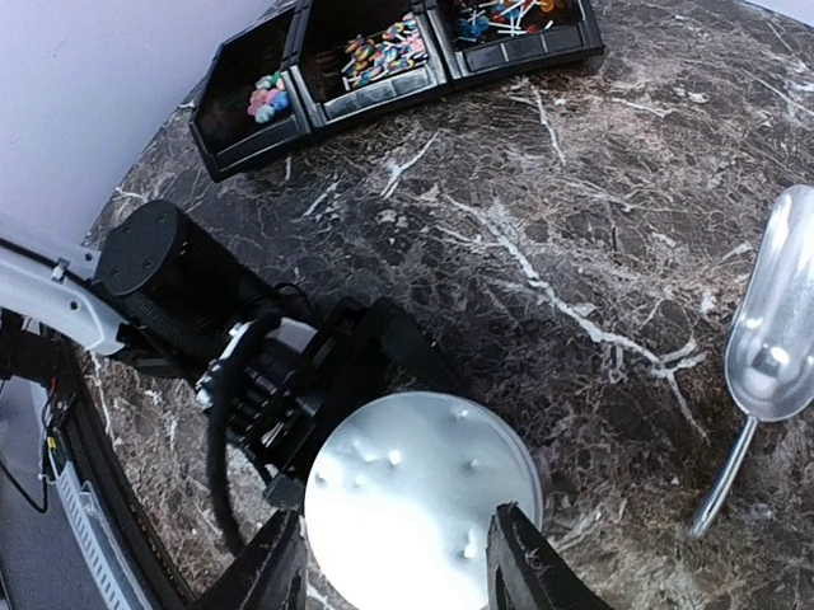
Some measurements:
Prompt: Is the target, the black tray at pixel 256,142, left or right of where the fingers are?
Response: left

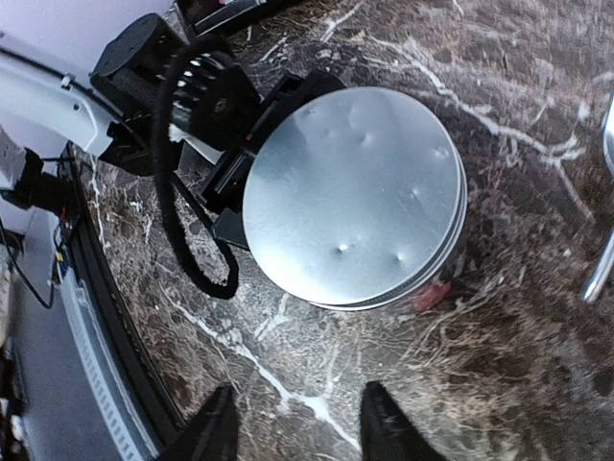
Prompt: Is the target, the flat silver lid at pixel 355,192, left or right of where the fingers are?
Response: right

